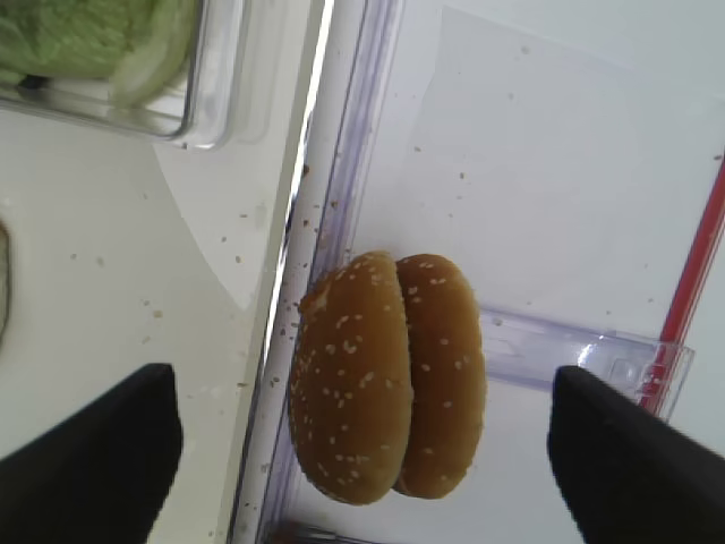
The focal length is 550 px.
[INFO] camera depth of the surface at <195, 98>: 0.19 meters
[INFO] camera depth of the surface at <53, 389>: 0.26 meters
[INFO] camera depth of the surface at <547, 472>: 0.28 meters
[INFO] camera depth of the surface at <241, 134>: 0.24 meters
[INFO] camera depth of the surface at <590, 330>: 0.26 meters
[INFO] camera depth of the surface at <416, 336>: 0.18 meters
